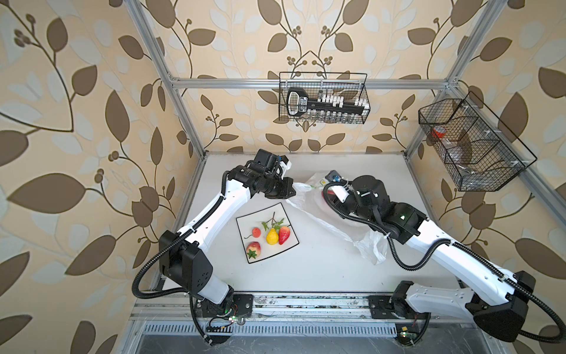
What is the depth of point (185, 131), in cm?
112.0
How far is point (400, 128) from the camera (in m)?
1.131
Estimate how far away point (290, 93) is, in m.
0.823
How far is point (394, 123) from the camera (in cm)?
111.4
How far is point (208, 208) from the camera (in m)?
0.488
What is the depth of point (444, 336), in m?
0.698
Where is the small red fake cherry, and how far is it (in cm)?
(256, 232), 90.0 cm
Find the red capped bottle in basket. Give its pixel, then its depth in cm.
(438, 131), 89.2 cm
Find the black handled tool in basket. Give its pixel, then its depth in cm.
(298, 102), 85.7 cm
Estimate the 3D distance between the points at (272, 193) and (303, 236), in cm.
32.7
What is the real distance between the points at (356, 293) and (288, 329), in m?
0.265
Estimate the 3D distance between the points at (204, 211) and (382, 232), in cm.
39.9
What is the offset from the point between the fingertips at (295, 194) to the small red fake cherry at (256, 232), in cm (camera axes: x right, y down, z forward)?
-15.8, 16.7, 11.3
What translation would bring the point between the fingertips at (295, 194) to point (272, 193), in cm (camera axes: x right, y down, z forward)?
-7.5, -1.2, -10.7
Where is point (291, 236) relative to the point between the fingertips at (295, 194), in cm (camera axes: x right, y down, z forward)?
-1.5, 18.7, 11.8
